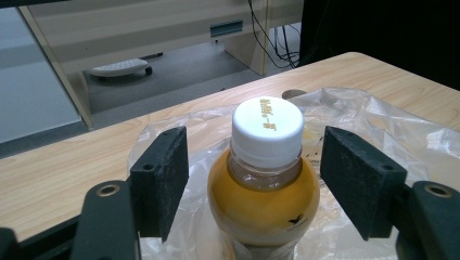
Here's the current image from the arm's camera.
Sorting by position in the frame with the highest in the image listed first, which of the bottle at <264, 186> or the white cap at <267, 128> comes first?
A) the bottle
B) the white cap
B
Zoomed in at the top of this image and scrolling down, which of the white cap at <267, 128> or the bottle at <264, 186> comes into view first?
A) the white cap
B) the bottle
A
